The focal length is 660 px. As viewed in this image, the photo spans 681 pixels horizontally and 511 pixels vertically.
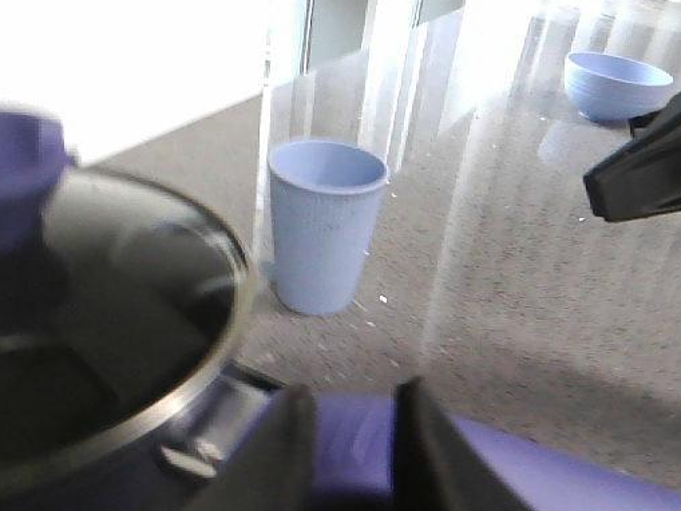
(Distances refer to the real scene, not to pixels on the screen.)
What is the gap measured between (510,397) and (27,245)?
31.8 centimetres

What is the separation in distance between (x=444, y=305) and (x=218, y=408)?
328 mm

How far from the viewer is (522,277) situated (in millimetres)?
560

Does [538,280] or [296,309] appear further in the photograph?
[538,280]

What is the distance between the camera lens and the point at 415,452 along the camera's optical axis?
0.293ft

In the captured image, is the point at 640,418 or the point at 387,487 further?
the point at 640,418

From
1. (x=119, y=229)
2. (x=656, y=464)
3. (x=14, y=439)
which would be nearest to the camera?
(x=14, y=439)

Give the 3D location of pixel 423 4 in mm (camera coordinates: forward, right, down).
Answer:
(2565, 325, -981)

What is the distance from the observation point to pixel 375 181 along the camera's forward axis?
1.508ft

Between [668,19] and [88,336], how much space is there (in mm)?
2106

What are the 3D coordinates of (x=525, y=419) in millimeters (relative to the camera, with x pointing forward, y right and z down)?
(416, 116, 103)

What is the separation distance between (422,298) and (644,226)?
0.307 metres

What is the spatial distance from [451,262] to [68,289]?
15.63 inches

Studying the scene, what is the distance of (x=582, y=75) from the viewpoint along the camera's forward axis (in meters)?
0.915

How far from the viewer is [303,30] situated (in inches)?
71.45

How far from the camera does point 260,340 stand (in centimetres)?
44.4

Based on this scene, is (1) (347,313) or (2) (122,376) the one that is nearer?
(2) (122,376)

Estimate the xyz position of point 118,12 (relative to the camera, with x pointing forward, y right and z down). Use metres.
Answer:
(0.599, -0.200, -0.219)

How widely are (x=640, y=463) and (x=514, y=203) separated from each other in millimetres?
338

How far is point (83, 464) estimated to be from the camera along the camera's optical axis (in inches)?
6.63

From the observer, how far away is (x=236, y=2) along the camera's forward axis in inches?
29.94

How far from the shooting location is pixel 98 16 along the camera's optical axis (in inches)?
22.85

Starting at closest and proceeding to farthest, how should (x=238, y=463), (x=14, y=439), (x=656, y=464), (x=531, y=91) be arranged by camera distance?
1. (x=238, y=463)
2. (x=14, y=439)
3. (x=656, y=464)
4. (x=531, y=91)
